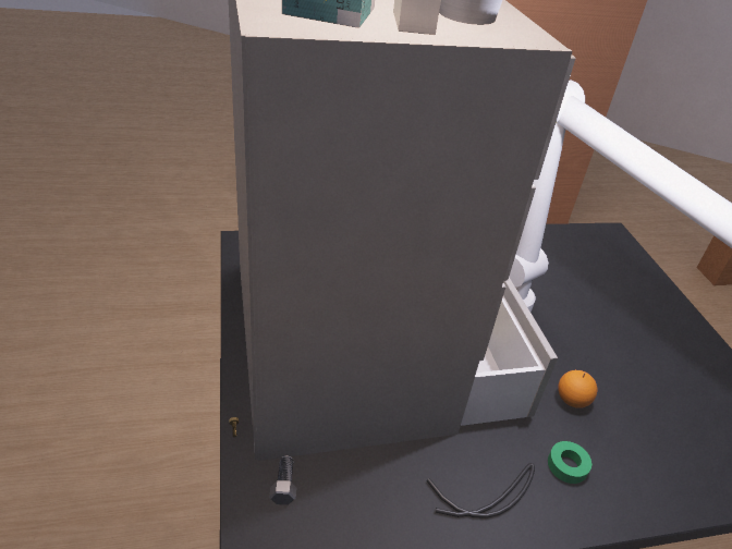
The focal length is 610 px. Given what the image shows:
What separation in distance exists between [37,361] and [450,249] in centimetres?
174.0

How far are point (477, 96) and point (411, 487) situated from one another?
567 millimetres

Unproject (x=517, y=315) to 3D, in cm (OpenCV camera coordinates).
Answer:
(25.5, 6.8, 100.8)

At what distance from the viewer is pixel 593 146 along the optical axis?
3.084 ft

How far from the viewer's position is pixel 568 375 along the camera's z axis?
1019 millimetres

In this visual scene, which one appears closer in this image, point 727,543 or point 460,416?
point 460,416

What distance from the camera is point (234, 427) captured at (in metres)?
0.931

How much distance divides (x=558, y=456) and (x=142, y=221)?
2.177 metres

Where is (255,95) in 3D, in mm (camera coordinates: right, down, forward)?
(-99, -162, 556)

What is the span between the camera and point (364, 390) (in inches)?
33.44

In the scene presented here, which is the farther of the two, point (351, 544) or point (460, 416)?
point (460, 416)

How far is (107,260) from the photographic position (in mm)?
2414

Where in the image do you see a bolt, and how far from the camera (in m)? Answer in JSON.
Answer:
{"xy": [283, 483], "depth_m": 0.840}

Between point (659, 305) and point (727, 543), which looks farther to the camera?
point (727, 543)

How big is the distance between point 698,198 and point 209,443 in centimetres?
147.0

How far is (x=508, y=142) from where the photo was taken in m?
0.640

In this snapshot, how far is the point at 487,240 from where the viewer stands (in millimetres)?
721

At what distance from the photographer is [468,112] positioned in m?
0.609
